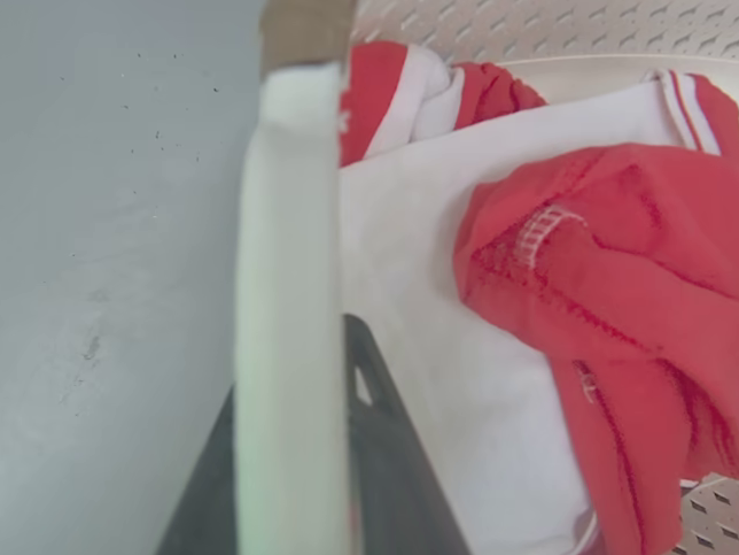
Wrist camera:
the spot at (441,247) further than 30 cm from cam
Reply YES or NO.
NO
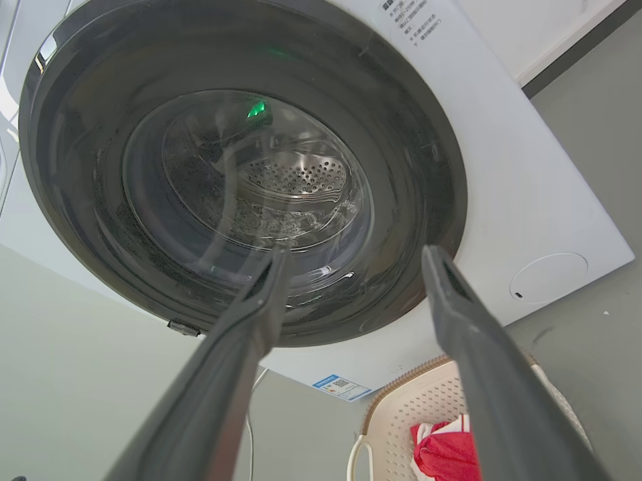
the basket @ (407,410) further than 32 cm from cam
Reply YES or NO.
YES
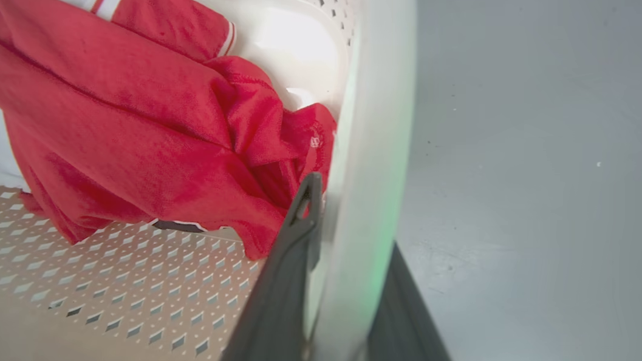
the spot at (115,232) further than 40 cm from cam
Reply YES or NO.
NO
